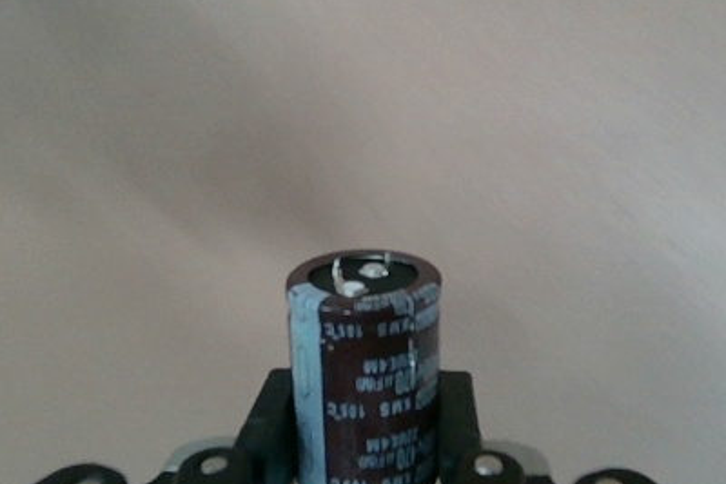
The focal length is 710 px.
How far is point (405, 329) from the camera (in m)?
0.127
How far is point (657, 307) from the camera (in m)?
0.230
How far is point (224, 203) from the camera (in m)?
0.221
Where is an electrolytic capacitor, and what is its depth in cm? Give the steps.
Pixel: (363, 307)
Endpoints: (294, 386), (436, 386)
Size in pixels = 436 − 294 = 142 px
True size ≈ 2.7 cm
Depth = focal length × true size ÷ size in pixels = 710 × 2.7 ÷ 142 = 13.5 cm
